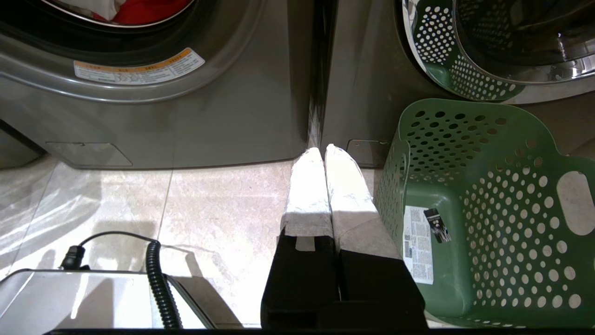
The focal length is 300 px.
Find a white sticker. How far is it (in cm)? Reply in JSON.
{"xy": [154, 73], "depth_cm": 55.6}
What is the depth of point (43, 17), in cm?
51.7
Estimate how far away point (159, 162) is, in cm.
77.5
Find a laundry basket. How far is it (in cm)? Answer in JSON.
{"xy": [484, 166], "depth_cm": 66.4}
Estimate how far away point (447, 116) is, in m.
0.58
